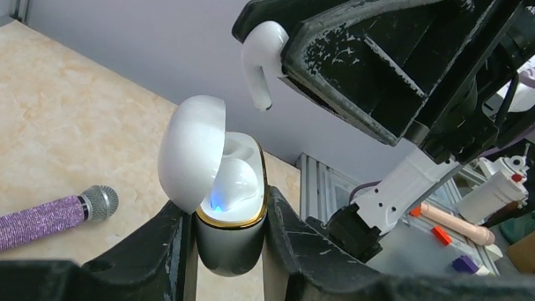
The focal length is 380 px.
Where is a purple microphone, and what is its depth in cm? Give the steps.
Position in the image: (18, 228)
Opposite edges: (9, 214), (19, 245)
Size in the image = √((19 - 9)² + (245 - 214)²) = 33 px
Physical size ≈ 3.9 cm
Distance = focal length · physical size / size in the image = 380 · 3.9 / 33 = 44.9 cm
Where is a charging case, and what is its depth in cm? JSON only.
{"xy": [211, 159], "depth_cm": 10.6}
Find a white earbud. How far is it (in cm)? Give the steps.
Position in the image: (265, 41)
Opposite edges: (242, 63), (281, 67)
Size in the image = √((281 - 242)² + (67 - 63)²) = 39 px
Physical size ≈ 1.3 cm
Distance = focal length · physical size / size in the image = 380 · 1.3 / 39 = 12.7 cm
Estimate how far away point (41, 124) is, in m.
0.628
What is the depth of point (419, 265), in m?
0.834
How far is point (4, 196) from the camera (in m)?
0.510
